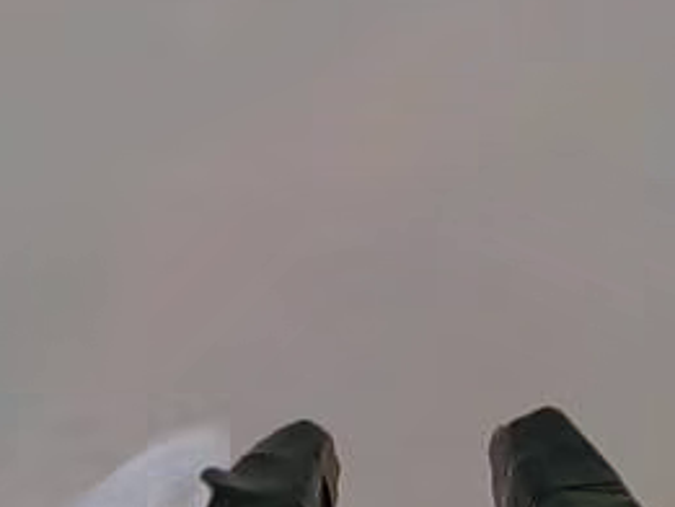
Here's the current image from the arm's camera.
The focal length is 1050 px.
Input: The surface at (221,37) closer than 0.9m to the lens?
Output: yes
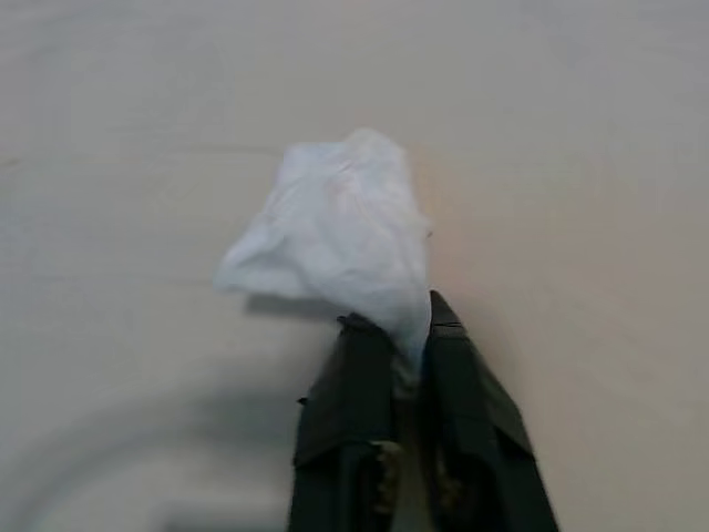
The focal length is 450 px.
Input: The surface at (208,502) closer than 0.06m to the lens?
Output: no
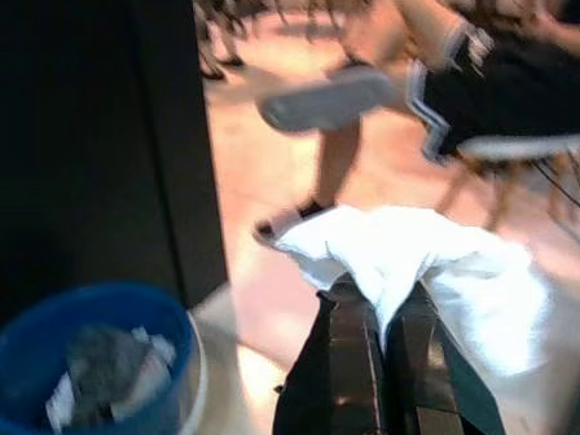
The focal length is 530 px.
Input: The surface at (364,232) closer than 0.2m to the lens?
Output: yes
